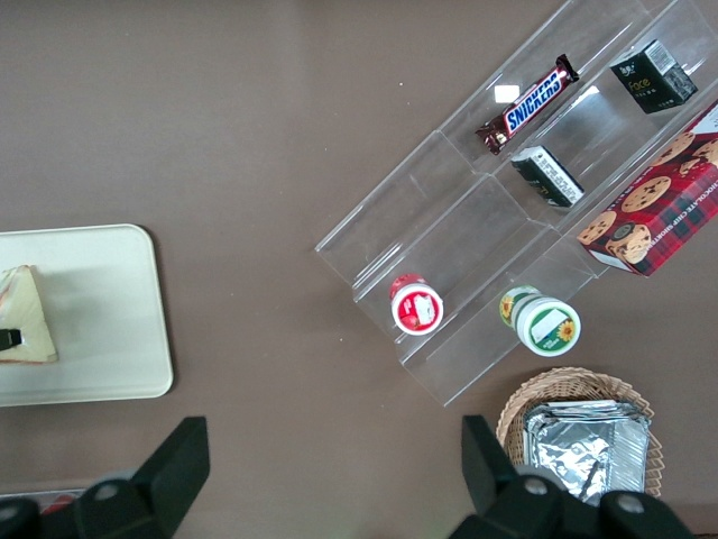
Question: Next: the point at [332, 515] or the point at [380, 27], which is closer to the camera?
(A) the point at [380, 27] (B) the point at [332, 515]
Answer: (A) the point at [380, 27]

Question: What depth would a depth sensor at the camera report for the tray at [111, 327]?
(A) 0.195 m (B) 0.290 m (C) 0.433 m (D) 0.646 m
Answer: (D) 0.646 m

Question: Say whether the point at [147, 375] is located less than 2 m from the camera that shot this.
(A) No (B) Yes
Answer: (B) Yes

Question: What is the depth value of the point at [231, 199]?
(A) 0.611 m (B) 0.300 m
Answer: (A) 0.611 m

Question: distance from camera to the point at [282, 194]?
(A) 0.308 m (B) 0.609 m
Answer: (B) 0.609 m

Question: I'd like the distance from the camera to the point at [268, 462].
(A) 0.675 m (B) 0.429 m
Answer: (A) 0.675 m

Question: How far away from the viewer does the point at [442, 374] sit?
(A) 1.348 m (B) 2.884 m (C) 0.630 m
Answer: (C) 0.630 m

